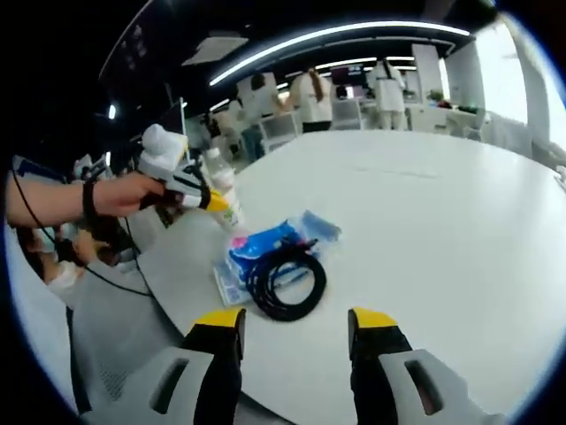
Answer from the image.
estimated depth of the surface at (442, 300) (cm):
16
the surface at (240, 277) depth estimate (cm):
26
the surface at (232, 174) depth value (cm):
44
